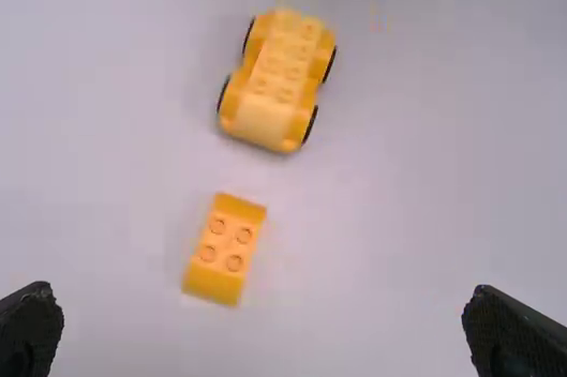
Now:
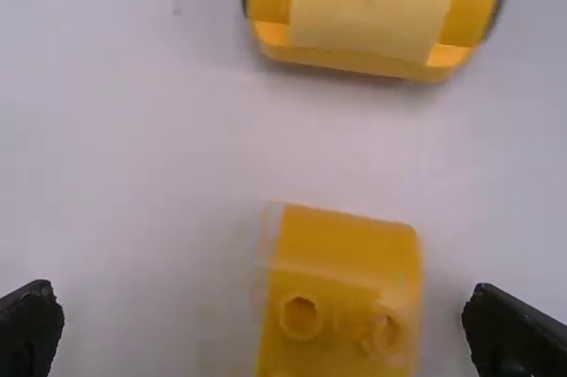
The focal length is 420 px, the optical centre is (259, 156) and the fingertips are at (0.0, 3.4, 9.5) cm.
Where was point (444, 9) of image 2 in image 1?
[287, 126]
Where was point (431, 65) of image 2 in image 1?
[282, 146]
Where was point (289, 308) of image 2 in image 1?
[215, 223]
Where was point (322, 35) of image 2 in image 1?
[245, 127]
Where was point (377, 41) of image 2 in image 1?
[263, 134]
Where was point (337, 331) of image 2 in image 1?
[230, 232]
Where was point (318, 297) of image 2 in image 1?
[226, 220]
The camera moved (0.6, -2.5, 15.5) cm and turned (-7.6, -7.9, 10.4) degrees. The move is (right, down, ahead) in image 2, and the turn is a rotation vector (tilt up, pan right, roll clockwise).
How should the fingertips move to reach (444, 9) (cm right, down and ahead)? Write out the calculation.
In image 1: (287, 126)
Lens distortion: small
With the camera's turn undone = (287, 126) rotated by (7.6, 7.9, -10.4) degrees = (336, 58)
Shift in x = 336 - 444 = -108 px
Pixels from centre = 336 - 259 = 77 px
Depth = (focal length * move right - pixels from centre * move ahead) / shift = (420 * 0.6 - 77 * 15.5) / (-108) = (252 - 1193.5) / (-108) = -941.5 / (-108) = 8.7 cm
Right of the camera = (x - centre x) * depth / focal length = (444 - 259) * 8.7 / 420 = 3.8 cm
Down from the camera = (y - centre y) * depth / focal length = (9 - 156) * 8.7 / 420 = -3.0 cm
Offset = (right, down, depth) - fingertips = (3.8, -3.0, 8.7) - (0.0, 3.4, 9.5) = (3.8, -6.4, -0.8) cm
Would the fingertips close on that exact spot? no
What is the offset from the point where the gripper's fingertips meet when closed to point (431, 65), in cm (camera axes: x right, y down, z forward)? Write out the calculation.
In image 1: (282, 146)
Lens distortion: small
With the camera's turn undone = (282, 146) rotated by (7.6, 7.9, -10.4) degrees = (334, 80)
Shift in x = 334 - 431 = -97 px
Pixels from centre = 334 - 259 = 75 px
Depth = (focal length * move right - pixels from centre * move ahead) / shift = (420 * 0.6 - 75 * 15.5) / (-97) = (252 - 1162.5) / (-97) = -910.5 / (-97) = 9.4 cm
Right of the camera = (x - centre x) * depth / focal length = (431 - 259) * 9.4 / 420 = 3.8 cm
Down from the camera = (y - centre y) * depth / focal length = (65 - 156) * 9.4 / 420 = -2.0 cm
Offset = (right, down, depth) - fingertips = (3.8, -2.0, 9.4) - (0.0, 3.4, 9.5) = (3.8, -5.4, -0.1) cm
Would the fingertips close on that exact spot? no
